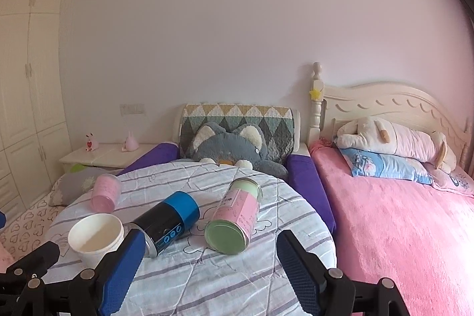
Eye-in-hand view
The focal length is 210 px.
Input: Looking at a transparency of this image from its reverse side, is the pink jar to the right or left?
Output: right
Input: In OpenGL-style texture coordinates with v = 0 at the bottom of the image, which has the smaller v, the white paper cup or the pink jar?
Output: the white paper cup
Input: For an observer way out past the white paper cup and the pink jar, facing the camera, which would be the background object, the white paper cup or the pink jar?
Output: the white paper cup
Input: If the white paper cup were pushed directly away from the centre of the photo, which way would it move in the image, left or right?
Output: left
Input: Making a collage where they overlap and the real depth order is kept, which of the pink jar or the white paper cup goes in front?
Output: the white paper cup
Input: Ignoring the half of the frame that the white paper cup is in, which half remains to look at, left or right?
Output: right
